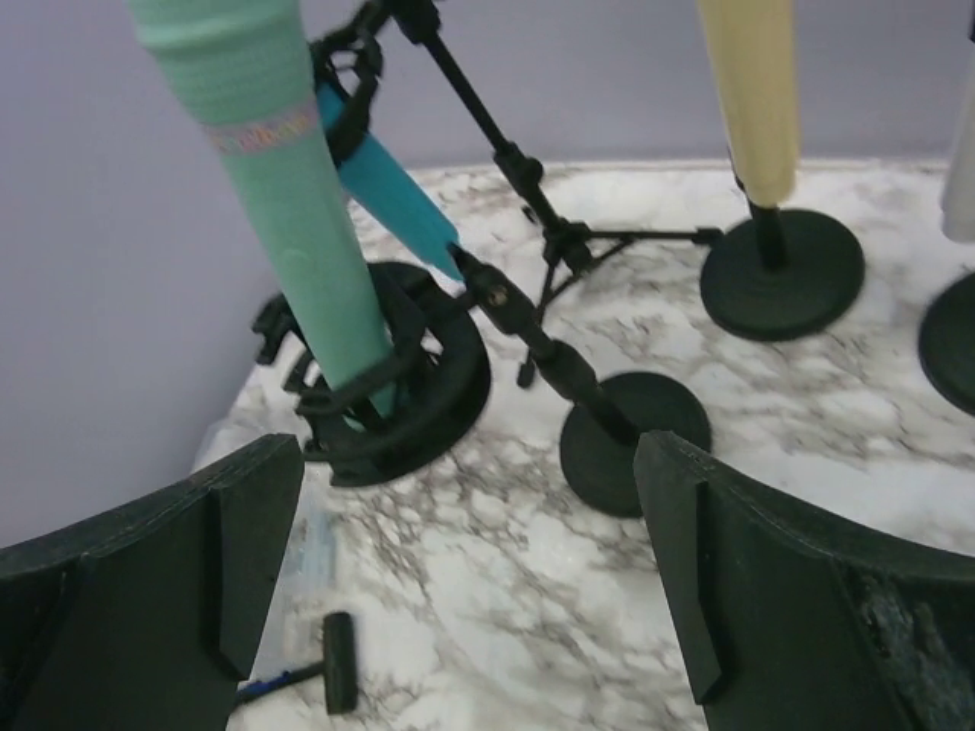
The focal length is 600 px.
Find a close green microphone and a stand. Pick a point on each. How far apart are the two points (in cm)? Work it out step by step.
Close green microphone: pixel (232, 57), depth ≈ 15.8 cm
Stand: pixel (783, 274), depth ≈ 41.9 cm
Gap in the image plane ≈ 27.6 cm
Depth gap = 41.9 − 15.8 = 26.1 cm
Straight-line distance = √(gap in the image plane² + depth gap²) = √(27.6² + 26.1²) = 38.0 cm
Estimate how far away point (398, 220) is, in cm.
35.8
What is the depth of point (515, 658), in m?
0.408
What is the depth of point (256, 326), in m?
0.253
